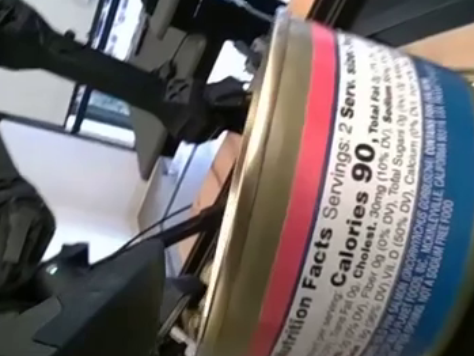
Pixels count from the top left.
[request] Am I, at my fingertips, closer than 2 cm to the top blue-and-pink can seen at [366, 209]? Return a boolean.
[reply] false
